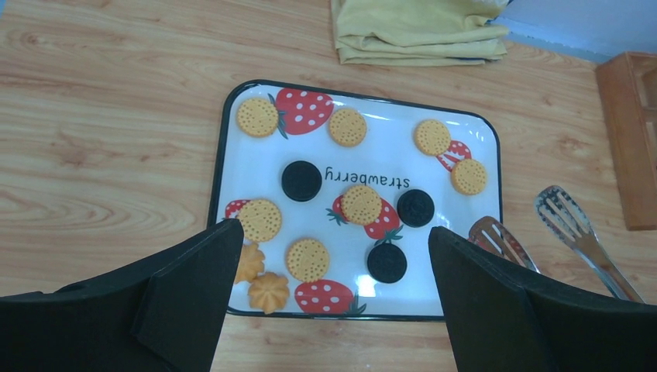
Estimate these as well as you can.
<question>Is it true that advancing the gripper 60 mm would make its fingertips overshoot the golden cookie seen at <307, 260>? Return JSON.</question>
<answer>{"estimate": false}</answer>
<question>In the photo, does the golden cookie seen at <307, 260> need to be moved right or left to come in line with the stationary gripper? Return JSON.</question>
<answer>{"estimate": "right"}</answer>
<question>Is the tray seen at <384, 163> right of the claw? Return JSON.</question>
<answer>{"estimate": true}</answer>
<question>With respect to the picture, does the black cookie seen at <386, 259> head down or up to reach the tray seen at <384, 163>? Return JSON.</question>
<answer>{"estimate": "up"}</answer>
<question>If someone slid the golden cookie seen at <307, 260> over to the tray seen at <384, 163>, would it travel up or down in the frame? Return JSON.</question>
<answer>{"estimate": "up"}</answer>
